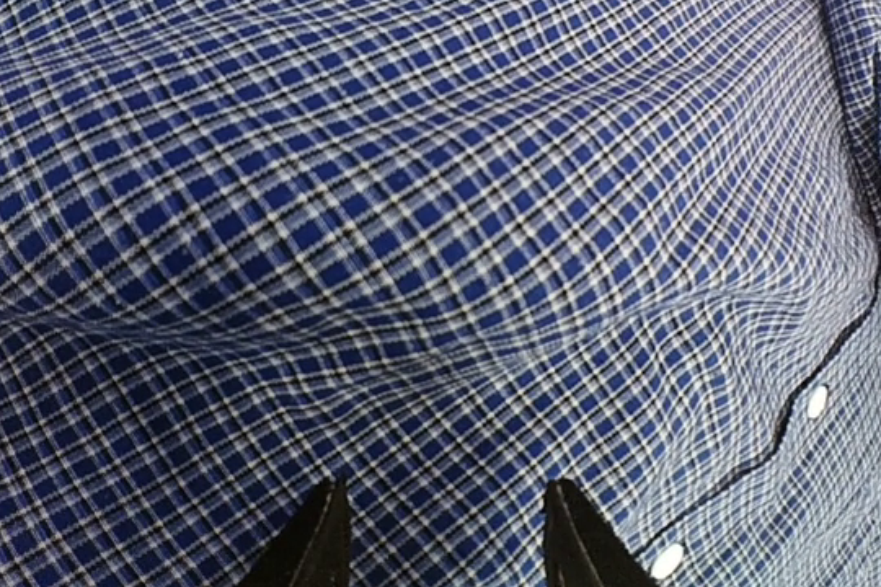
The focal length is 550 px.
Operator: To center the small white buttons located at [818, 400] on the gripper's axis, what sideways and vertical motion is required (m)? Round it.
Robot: 0.14 m to the right, 0.04 m down
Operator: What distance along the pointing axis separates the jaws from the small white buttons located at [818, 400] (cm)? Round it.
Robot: 6 cm
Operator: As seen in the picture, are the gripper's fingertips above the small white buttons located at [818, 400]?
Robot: no
